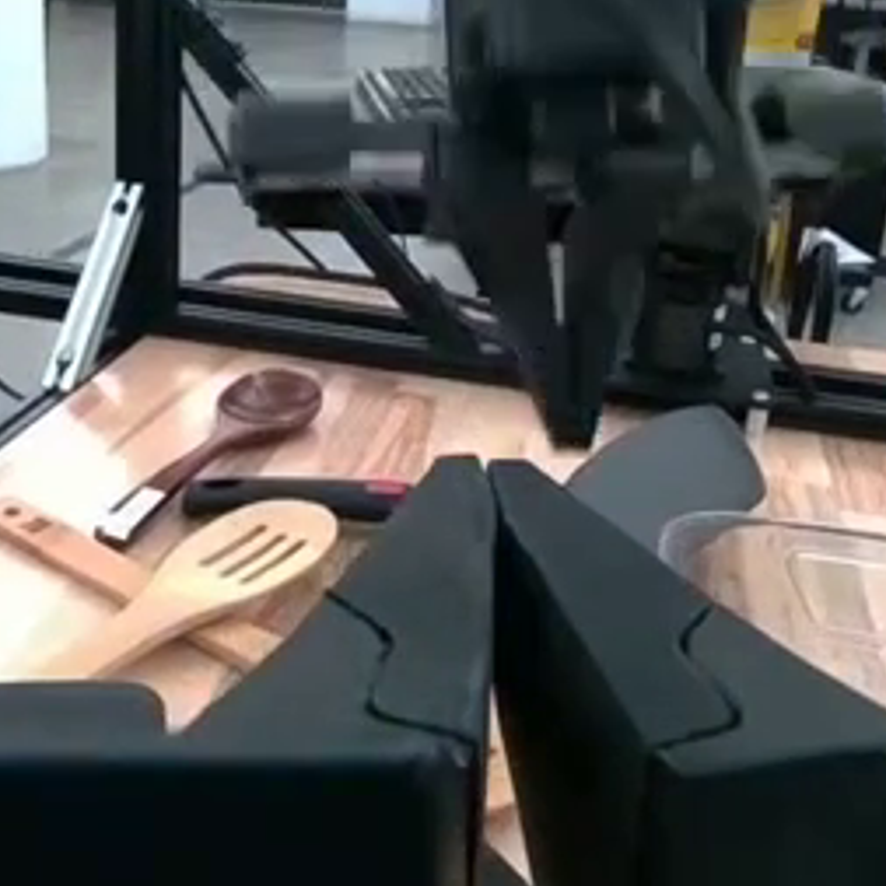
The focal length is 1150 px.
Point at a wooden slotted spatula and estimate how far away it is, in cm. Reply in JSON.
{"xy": [264, 544], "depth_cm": 51.8}
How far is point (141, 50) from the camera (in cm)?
74.0
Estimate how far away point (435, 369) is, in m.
0.765
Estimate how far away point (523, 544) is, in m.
0.085
